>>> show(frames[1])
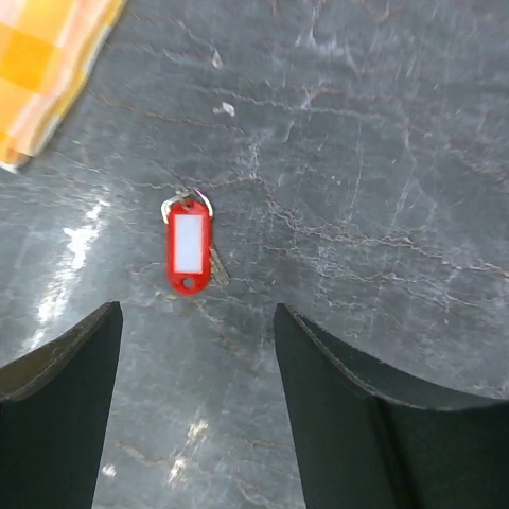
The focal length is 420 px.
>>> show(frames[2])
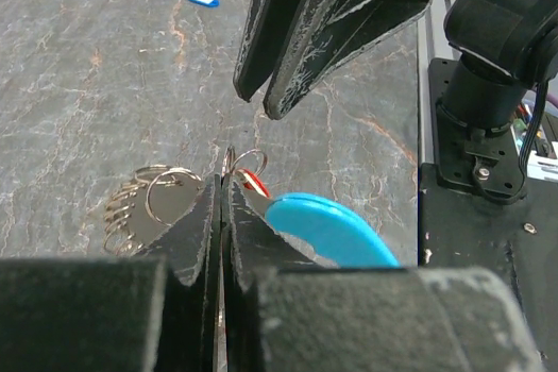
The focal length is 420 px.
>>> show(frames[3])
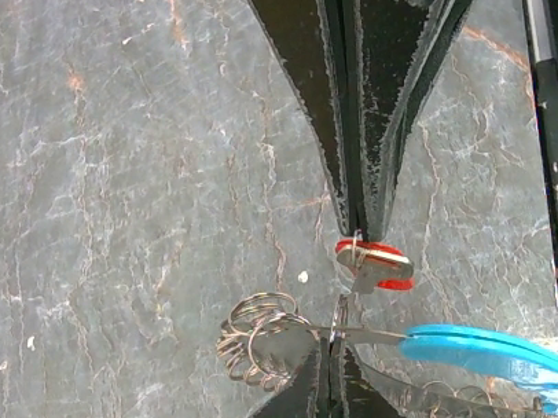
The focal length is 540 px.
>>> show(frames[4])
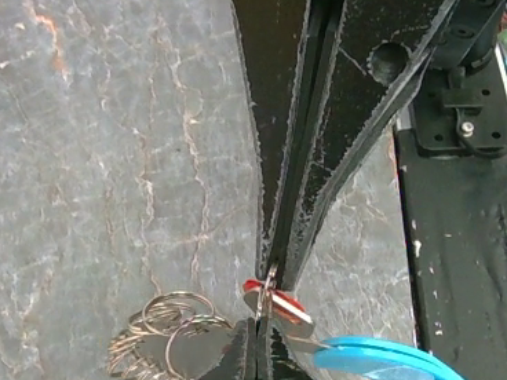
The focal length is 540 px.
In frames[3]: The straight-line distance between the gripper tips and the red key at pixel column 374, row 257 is 3 cm.
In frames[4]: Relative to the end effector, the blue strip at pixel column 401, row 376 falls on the right.
